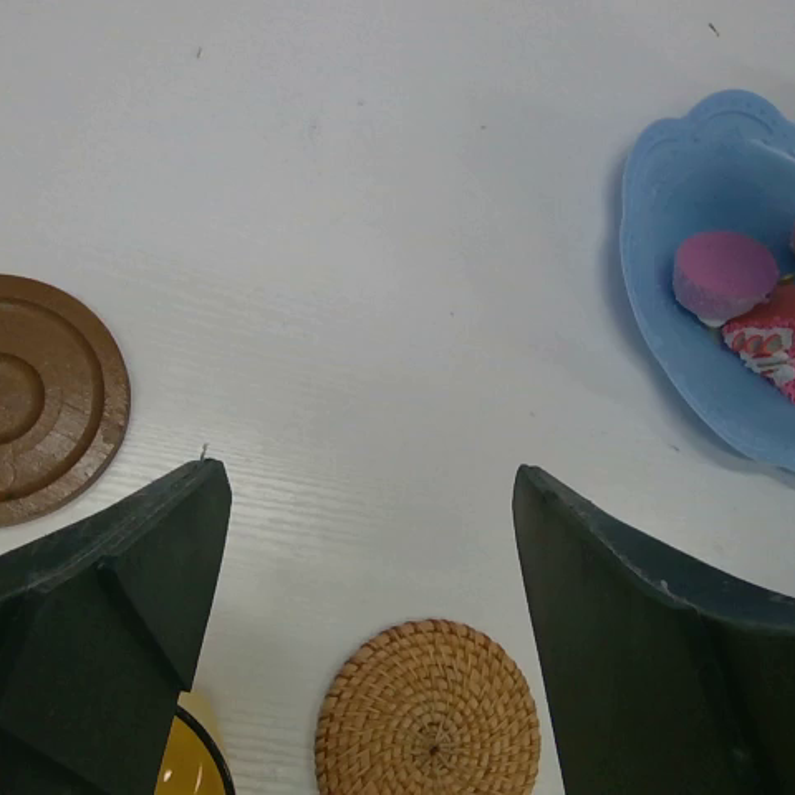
Under 210 mm from my fingertips to the pink cake at pixel (774, 338)? Yes or no?
no
